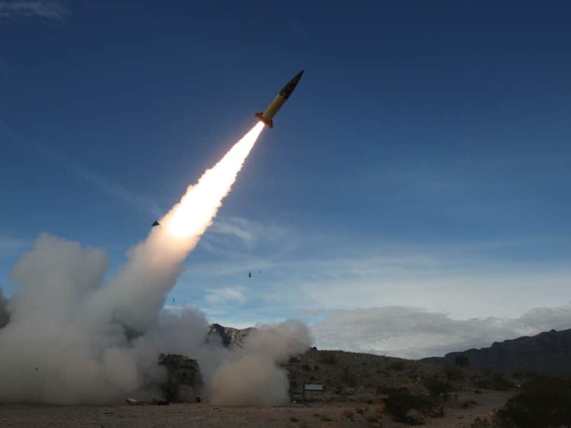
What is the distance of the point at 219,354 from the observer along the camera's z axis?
38.7 m

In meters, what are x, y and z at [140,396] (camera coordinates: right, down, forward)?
(-8.65, 10.91, 30.09)

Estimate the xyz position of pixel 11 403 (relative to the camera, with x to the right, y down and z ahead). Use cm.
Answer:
(-1416, 982, 2614)

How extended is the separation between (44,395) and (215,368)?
12580 mm

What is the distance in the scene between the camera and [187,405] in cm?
2859

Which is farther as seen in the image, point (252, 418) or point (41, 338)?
point (41, 338)

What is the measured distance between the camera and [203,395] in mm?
32698

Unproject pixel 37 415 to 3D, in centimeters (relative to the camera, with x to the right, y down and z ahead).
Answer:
(-1059, 861, 2156)

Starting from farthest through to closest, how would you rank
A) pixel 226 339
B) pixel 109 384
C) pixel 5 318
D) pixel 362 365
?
pixel 226 339
pixel 362 365
pixel 5 318
pixel 109 384

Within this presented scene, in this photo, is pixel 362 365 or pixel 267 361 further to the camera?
pixel 362 365

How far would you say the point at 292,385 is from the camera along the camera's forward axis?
4040 cm

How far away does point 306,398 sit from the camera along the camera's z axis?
34.4 m

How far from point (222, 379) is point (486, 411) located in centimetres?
1576

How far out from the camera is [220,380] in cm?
3146

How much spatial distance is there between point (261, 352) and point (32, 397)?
15.0 metres

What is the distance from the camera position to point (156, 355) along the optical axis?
31985 millimetres

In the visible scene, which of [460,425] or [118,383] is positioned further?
[118,383]

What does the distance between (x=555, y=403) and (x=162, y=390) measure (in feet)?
72.1

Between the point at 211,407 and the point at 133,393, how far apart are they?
18.2 feet

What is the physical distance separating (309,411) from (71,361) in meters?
13.6

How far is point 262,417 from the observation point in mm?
23071

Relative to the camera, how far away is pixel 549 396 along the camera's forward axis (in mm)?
24006

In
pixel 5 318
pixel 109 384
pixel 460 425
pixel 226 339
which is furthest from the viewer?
pixel 226 339
